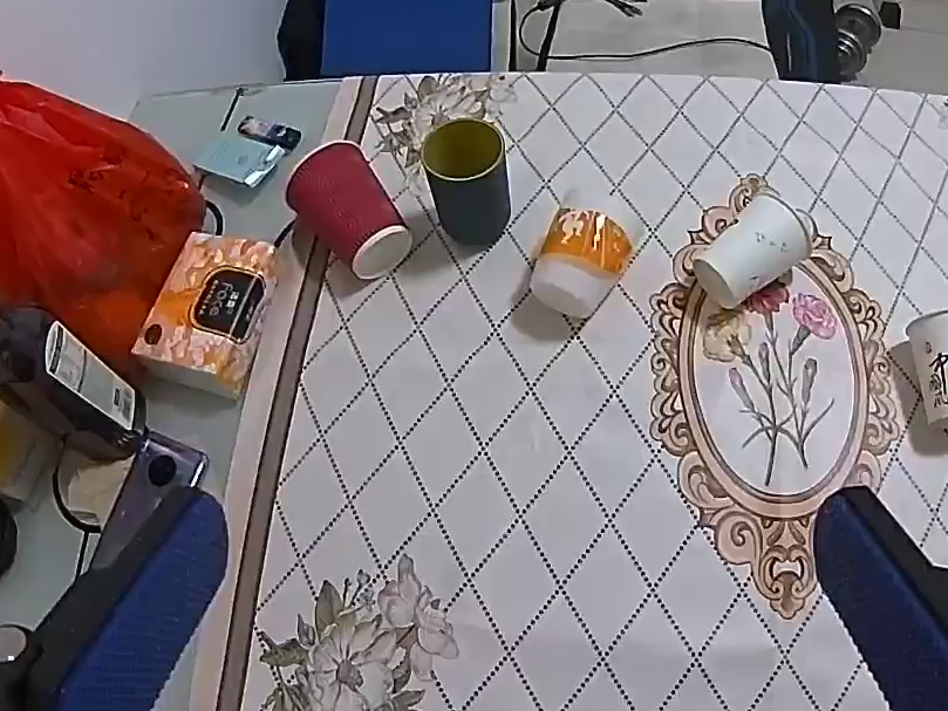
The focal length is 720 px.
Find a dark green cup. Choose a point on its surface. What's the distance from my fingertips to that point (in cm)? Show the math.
Where the fingertips would meet: pixel (513, 467), depth ≈ 13.1 cm
Dark green cup: pixel (468, 182), depth ≈ 56.8 cm
Ahead = object depth - fingertip depth = 56.8 - 13.1 = 43.7 cm
Right of the fingertips ≈ -3.7 cm
Down from the fingertips ≈ -11.2 cm
Total distance = sqrt(ahead^2 + right^2 + down^2) = sqrt(43.7^2 + (-3.7)^2 + (-11.2)^2) = 45.3 cm
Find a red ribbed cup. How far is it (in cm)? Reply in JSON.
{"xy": [348, 211], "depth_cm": 60.3}
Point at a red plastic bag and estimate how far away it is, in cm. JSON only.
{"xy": [55, 199], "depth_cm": 51.9}
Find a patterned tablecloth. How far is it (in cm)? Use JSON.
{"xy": [512, 480], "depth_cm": 53.5}
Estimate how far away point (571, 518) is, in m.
0.515
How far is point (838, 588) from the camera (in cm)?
10.3
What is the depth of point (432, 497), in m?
0.532
